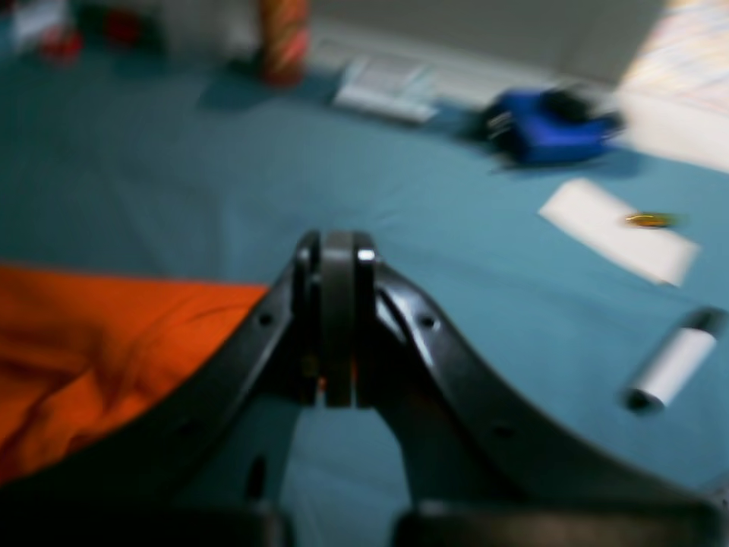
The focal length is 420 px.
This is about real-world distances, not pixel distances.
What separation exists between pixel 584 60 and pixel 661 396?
1.484 feet

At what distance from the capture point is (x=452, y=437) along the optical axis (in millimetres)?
63

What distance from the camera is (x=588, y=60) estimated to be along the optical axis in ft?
1.897

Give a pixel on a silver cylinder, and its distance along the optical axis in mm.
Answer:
(673, 365), 382 mm

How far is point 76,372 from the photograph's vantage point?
29.8cm

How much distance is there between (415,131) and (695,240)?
333 mm

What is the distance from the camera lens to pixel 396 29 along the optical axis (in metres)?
0.581

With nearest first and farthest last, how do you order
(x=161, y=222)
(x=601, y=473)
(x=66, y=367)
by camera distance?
(x=601, y=473)
(x=66, y=367)
(x=161, y=222)

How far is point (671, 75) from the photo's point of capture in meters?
0.668

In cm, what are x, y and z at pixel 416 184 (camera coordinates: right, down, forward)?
(5.6, -9.8, 46.0)

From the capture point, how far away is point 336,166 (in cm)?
45.8

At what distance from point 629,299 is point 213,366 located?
1.472ft

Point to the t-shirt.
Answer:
(49, 343)

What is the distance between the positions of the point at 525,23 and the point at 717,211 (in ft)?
1.081

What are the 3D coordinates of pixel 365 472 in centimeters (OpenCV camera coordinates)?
(0.0, 14.5, 30.2)

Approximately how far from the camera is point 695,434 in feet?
1.163

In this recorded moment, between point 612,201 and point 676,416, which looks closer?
point 676,416

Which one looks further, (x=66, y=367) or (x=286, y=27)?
(x=286, y=27)

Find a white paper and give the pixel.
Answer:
(618, 231)

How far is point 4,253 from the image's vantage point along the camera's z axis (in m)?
0.342
